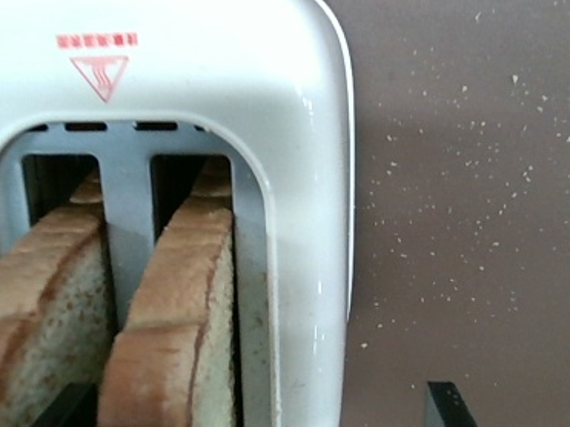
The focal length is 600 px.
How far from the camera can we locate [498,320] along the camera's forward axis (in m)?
0.354

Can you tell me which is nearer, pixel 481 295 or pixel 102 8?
pixel 102 8

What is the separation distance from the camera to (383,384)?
0.375 meters

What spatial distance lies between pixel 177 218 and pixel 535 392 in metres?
0.284

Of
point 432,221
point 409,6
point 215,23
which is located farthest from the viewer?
point 432,221

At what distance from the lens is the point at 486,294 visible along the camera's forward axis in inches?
13.78

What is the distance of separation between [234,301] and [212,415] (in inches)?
1.91

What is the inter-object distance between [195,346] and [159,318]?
1.1cm

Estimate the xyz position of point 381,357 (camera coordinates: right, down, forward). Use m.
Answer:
(0.059, 0.088, 0.369)

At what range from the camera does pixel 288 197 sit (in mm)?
176

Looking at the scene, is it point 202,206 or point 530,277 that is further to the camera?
point 530,277

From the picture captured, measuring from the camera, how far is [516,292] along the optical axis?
34.8 centimetres

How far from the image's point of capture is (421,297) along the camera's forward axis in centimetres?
35.5

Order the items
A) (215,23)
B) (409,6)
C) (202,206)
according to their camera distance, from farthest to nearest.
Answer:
(409,6), (202,206), (215,23)

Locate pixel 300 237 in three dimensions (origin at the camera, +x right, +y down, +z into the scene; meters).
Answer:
(0.005, 0.007, 0.181)

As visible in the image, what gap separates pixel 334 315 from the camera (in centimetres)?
19.6

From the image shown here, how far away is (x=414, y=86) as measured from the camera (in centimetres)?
31.9

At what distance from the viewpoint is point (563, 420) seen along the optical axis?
36.9 cm

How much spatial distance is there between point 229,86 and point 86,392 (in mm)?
88

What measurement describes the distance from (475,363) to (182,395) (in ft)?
0.915

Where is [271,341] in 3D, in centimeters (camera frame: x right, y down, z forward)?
(-0.4, 4.0, 19.0)

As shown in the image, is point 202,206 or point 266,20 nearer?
point 266,20

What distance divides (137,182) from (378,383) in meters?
0.245
